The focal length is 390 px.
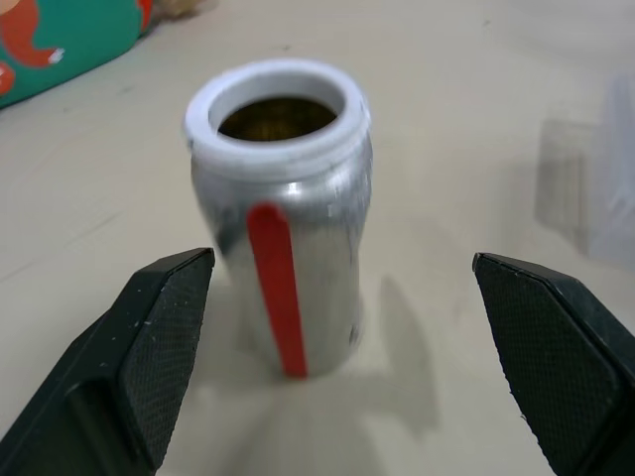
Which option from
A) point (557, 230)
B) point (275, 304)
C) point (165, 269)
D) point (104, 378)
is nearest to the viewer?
point (104, 378)

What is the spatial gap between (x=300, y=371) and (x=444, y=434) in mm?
57

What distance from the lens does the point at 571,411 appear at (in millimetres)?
65

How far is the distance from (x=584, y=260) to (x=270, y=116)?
17.7cm

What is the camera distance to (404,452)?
13.7 centimetres

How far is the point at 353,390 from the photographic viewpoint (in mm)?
154

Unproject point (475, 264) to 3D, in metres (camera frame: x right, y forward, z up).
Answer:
(0.044, 0.106, -0.007)

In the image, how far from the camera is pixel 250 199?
3.40 inches

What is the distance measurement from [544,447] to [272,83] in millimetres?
93

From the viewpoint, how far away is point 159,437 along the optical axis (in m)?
0.068

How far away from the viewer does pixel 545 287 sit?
0.243 feet

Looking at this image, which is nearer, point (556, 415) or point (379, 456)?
point (556, 415)

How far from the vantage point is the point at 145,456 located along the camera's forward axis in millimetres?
65

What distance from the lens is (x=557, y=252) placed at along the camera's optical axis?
0.194m

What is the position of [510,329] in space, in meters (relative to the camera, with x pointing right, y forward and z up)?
(0.043, 0.086, -0.020)

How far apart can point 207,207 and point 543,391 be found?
8.1 centimetres

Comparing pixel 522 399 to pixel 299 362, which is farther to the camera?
pixel 299 362

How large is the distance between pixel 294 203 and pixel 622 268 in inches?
7.19

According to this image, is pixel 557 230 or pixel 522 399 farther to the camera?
pixel 557 230

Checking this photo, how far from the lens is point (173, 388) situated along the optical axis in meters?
0.074

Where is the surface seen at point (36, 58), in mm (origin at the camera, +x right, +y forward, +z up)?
(-222, 307, 145)

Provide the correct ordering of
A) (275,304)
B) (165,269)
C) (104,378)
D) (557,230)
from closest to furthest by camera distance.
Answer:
(104,378) < (165,269) < (275,304) < (557,230)

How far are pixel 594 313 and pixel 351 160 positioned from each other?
5.8cm
